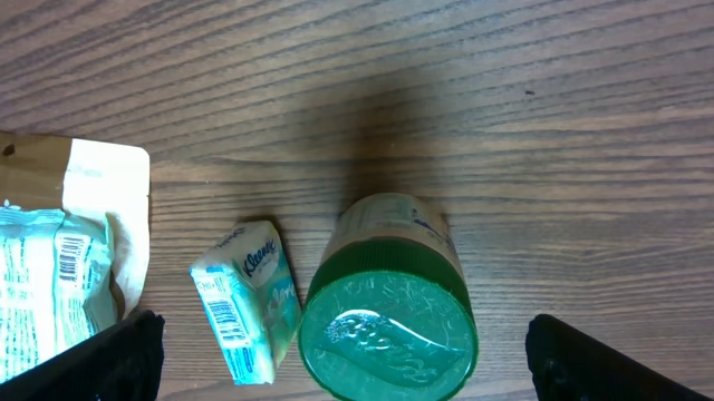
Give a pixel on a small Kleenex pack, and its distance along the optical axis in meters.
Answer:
[243,299], 0.169 meters

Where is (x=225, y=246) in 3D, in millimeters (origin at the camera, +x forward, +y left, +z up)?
(178, 63, -24)

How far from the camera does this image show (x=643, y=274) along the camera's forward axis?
0.643 ft

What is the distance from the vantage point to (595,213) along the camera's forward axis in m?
0.19

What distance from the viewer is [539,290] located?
8.13 inches

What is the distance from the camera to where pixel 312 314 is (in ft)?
0.42

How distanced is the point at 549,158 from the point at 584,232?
1.83 inches

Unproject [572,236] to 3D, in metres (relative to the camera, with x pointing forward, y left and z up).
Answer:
(0.194, -0.118, -0.021)

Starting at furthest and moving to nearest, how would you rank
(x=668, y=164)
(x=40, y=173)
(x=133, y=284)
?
(x=133, y=284) > (x=40, y=173) > (x=668, y=164)

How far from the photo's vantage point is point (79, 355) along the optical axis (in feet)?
0.22

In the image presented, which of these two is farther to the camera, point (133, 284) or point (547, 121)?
point (133, 284)

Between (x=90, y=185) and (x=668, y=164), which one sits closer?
(x=668, y=164)

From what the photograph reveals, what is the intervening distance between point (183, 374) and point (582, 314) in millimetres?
271

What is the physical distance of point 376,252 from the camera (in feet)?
0.42

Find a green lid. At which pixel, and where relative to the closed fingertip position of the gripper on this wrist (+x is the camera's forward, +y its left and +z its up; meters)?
(388, 318), offset (0.030, -0.012, -0.006)

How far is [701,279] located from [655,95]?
106 millimetres

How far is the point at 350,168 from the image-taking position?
0.20 meters

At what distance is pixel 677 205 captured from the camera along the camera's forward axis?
0.18m

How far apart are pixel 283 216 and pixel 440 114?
0.10 m
